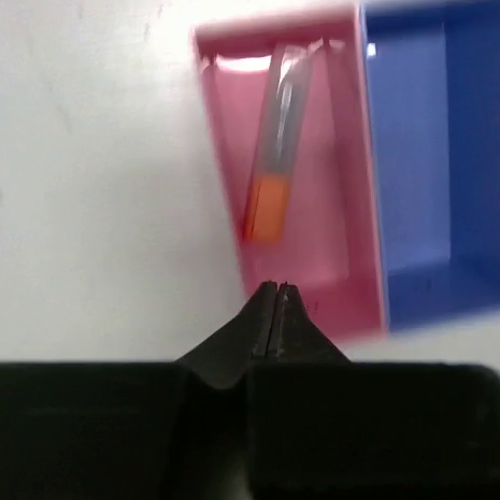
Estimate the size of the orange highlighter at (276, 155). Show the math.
Real size ≈ 11.5 cm
Endpoints: (262, 242), (294, 46)
Apparent size = √((294 − 262)² + (242 − 46)²) = 199 px
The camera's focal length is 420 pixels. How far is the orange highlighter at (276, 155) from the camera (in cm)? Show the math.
Depth = focal length × real size / apparent size = 420 × 11.5 / 199 = 24.3 cm
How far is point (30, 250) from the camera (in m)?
0.271
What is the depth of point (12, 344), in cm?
29.1
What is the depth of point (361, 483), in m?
0.029
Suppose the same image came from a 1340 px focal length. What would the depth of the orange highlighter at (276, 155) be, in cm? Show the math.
Depth = focal length × real size / apparent size = 1340 × 11.5 / 199 = 77.4 cm
